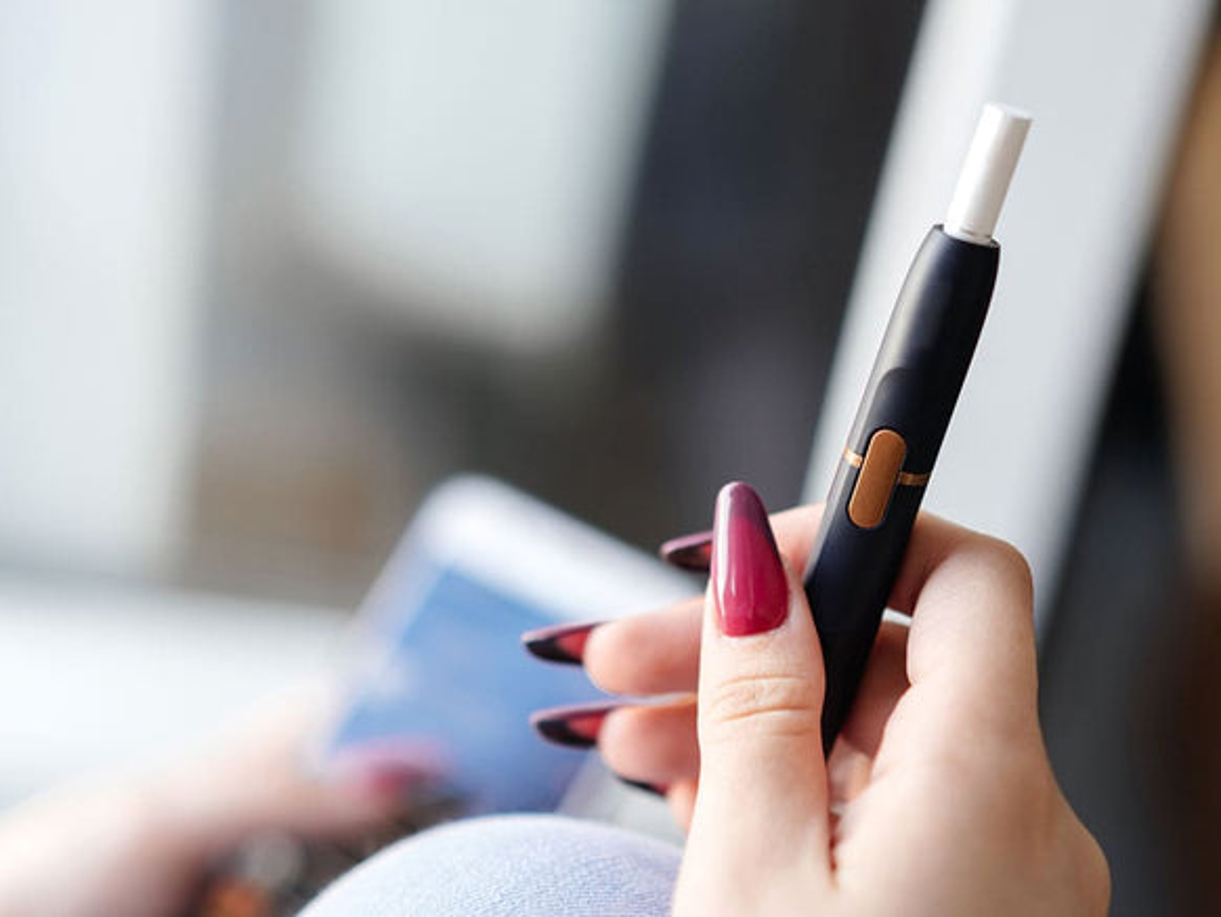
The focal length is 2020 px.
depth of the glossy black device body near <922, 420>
0.281 meters

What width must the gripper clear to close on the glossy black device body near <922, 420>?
0.012 meters

